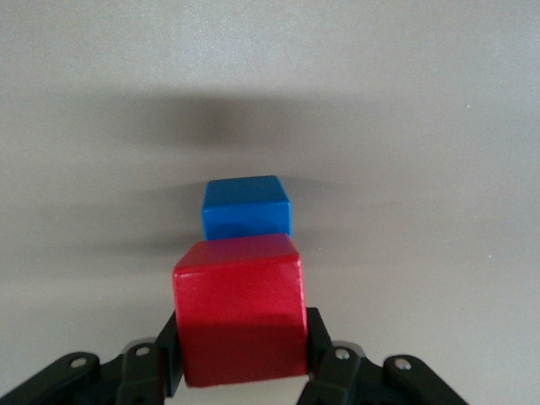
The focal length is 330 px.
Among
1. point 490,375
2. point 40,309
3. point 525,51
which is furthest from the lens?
point 490,375

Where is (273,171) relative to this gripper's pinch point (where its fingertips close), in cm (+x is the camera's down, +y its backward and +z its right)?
(-8.2, -5.9, 1.2)

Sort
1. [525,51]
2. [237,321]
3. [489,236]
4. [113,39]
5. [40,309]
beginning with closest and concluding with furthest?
[237,321]
[113,39]
[525,51]
[40,309]
[489,236]

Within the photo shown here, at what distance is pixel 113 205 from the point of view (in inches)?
8.57

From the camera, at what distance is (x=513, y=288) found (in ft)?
0.95

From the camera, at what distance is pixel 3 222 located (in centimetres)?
21.2

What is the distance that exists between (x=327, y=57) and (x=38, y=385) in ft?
0.68

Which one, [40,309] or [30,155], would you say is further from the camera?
[40,309]

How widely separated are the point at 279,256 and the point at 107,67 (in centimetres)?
15.1

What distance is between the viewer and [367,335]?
0.29m

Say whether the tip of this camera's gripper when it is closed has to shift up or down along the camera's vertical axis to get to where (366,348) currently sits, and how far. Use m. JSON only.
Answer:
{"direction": "down", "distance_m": 0.072}

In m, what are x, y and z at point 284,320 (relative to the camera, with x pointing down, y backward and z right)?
(0.045, -0.127, 0.005)

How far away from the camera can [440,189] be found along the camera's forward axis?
244 millimetres

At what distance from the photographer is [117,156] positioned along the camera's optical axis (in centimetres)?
20.6

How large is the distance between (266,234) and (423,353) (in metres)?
0.23

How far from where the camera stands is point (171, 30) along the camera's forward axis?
18.5 centimetres

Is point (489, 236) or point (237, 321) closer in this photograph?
point (237, 321)

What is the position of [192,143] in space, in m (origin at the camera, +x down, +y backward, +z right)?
(-0.039, -0.209, -0.051)

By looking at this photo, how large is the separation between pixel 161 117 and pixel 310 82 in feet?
0.31

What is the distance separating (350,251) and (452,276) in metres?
0.10

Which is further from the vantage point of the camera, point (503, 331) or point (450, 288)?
point (503, 331)

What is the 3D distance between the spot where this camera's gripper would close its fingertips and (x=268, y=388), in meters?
0.17

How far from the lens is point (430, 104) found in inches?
8.62

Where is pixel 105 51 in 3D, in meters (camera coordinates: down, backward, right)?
(-0.087, -0.184, -0.095)

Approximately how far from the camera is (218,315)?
12.6 centimetres

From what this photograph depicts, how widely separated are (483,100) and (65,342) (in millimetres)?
356

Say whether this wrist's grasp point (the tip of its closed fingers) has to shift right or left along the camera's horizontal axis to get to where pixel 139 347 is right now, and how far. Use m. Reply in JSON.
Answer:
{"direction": "left", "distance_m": 0.037}
